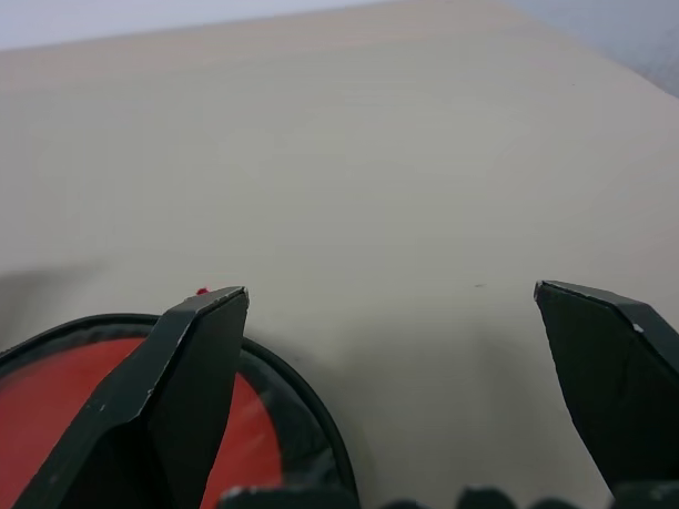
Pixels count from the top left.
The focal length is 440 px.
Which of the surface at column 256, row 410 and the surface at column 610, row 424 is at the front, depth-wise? surface at column 610, row 424
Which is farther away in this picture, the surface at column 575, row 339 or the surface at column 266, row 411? surface at column 266, row 411
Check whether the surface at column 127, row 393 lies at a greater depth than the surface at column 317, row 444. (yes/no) No
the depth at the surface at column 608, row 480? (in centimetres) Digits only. 7.5
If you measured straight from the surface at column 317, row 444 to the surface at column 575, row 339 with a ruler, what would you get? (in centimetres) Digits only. 8.0
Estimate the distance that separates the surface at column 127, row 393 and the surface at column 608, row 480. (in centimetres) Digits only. 8.0
